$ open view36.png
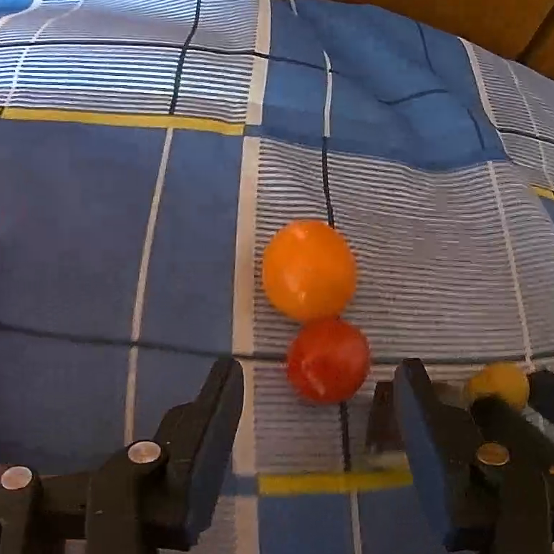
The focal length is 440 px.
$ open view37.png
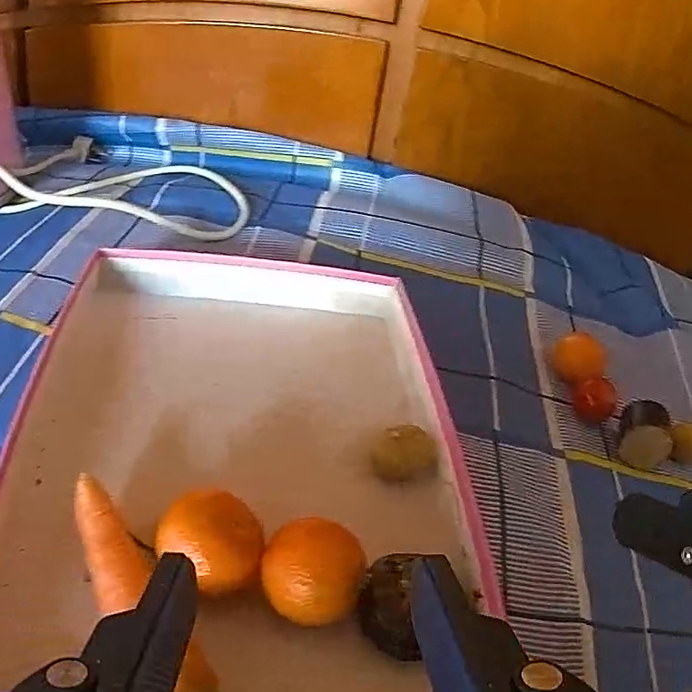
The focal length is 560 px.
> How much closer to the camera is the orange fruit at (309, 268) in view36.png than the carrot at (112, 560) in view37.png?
30 mm.
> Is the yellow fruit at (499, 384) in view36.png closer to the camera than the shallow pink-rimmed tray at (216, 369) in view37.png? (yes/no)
Yes.
